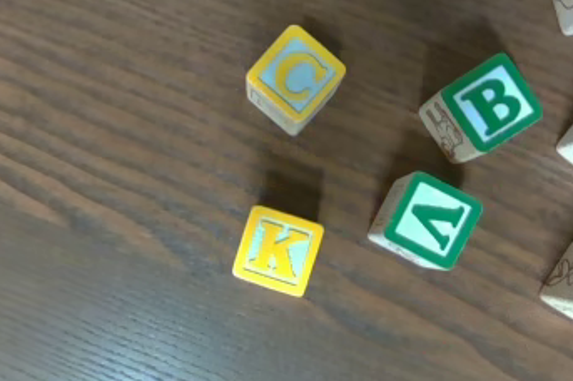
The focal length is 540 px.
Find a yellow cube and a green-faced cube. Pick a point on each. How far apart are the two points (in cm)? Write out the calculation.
Yellow cube: at (281, 236), depth ≈ 21.7 cm
Green-faced cube: at (485, 107), depth ≈ 21.1 cm
Offset across the image ≈ 9.4 cm
Depth offset = 21.7 - 21.1 = 0.6 cm
Total distance = √(offset across the image² + depth offset²) = √(9.4² + 0.6²) = 9.4 cm
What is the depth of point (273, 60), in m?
0.22
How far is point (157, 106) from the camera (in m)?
0.25
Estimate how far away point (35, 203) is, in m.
0.26
